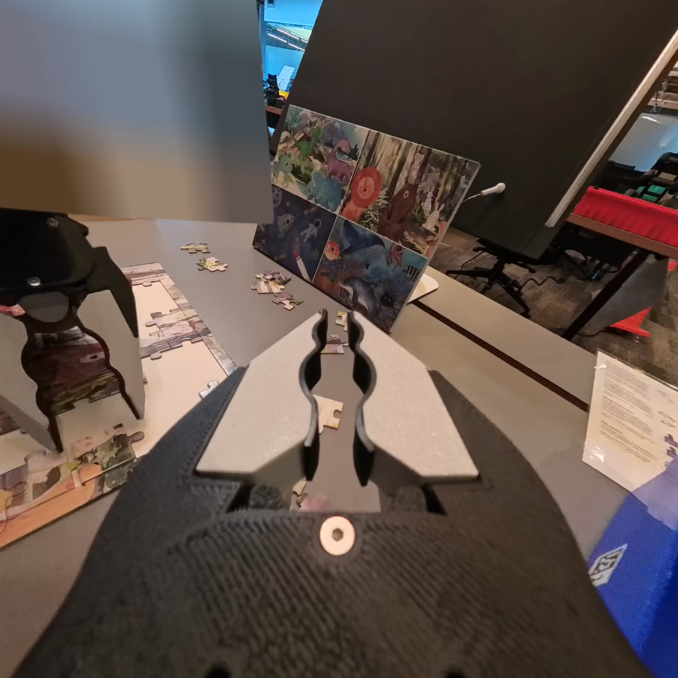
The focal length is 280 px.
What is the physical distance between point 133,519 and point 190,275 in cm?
41.1

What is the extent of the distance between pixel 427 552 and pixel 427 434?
0.094 feet

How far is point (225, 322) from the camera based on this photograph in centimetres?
34.7

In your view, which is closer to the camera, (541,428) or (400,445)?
(400,445)

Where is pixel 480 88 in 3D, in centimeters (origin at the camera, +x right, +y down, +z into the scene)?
(16.4, -29.1, 33.0)

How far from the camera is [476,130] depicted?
33.6 centimetres

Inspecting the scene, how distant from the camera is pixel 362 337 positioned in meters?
0.112

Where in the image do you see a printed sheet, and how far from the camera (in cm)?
[638, 414], 37.5 cm

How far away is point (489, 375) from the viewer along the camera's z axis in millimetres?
378

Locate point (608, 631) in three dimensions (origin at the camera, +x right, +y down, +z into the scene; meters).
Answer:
(0.041, 0.044, 0.043)

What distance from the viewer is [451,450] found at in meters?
0.069

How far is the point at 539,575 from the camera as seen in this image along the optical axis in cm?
4.5

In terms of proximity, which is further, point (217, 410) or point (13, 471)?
point (13, 471)

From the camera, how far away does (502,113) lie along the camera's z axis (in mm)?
322

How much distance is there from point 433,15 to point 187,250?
17.94 inches

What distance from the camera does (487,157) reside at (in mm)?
333

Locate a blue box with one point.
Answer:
[642, 550]

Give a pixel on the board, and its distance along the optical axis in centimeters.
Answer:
(190, 367), 28.5 centimeters

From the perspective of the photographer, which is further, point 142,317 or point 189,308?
point 189,308

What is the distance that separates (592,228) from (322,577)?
1669mm
